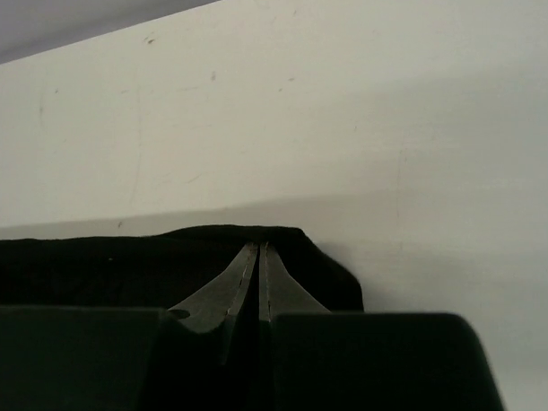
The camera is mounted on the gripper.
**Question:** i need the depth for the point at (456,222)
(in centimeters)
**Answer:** Depth: 17.9cm.

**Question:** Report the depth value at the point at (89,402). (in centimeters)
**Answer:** I'd say 2.8cm.

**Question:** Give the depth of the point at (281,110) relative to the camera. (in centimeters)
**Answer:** Looks like 23.5cm.

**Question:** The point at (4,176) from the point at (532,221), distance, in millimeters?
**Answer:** I get 422mm.

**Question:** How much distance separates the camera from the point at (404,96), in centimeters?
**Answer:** The point at (404,96) sits about 20.6cm away.

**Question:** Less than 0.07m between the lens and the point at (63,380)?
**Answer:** yes

